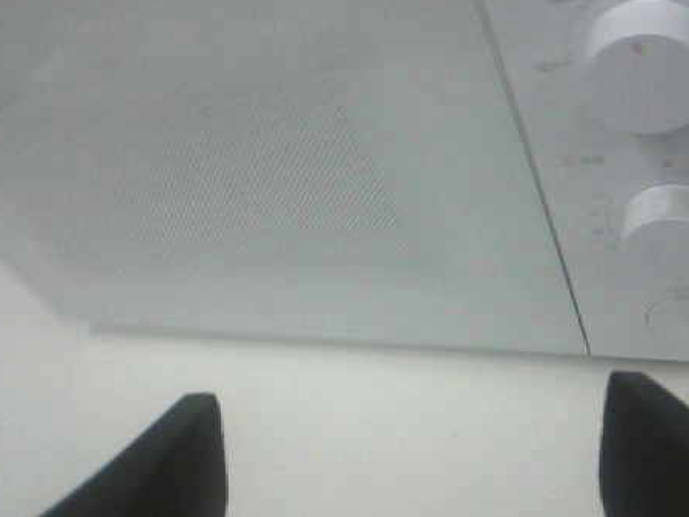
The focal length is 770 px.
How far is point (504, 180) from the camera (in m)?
0.279
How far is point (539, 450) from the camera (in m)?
0.352
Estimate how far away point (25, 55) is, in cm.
31.3
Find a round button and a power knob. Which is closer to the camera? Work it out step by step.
Round button: at (649, 62), depth: about 21.7 cm
Power knob: at (677, 230), depth: about 26.0 cm
Compare the depths: 21.7 < 26.0
Closer to the camera: round button
